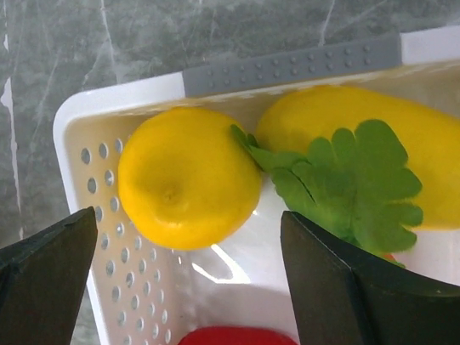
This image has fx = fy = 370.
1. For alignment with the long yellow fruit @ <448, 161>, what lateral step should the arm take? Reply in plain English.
To be in line with the long yellow fruit @ <448, 161>, the fingertips should slide 104 millimetres to the right.
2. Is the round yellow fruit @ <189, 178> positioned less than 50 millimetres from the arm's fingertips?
yes
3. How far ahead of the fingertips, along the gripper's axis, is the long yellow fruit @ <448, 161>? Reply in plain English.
In the gripper's forward direction, the gap from the tips to the long yellow fruit @ <448, 161> measures 16 millimetres.
